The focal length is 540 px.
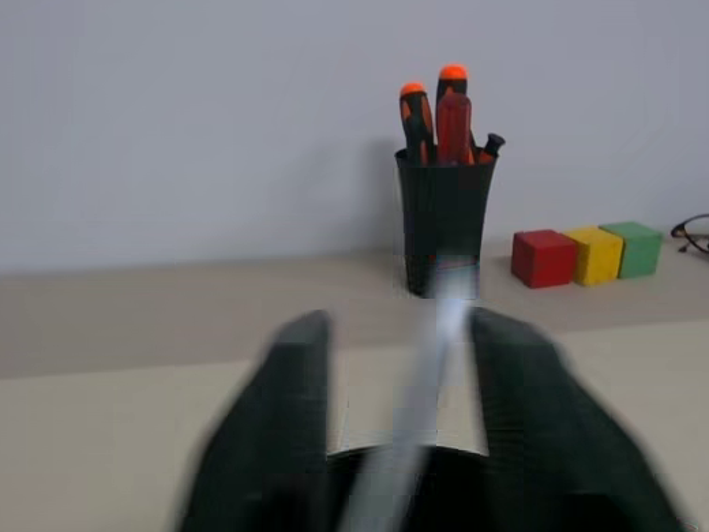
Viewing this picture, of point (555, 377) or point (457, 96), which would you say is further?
point (457, 96)

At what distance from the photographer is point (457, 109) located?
40.5cm

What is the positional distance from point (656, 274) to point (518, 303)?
153 millimetres

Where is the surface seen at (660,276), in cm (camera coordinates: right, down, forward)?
(28.6, 1.0, 50.2)

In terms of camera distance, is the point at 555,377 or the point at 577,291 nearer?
the point at 555,377

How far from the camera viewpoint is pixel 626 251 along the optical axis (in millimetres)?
496

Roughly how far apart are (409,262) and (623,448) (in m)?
0.423

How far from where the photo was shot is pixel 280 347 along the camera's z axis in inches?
3.29

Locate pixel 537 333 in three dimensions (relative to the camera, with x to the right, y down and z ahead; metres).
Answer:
(0.029, 0.011, 0.084)

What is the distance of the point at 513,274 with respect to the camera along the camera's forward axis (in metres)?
0.519

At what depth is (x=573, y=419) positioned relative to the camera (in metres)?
0.066

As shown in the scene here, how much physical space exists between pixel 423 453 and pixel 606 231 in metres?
0.453

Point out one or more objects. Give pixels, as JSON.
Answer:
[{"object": "white marker", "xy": [415, 420]}]

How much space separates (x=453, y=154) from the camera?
423 mm

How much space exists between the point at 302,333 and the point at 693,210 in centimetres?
66.7

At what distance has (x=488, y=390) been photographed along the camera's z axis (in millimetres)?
81

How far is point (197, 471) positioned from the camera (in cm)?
6.4
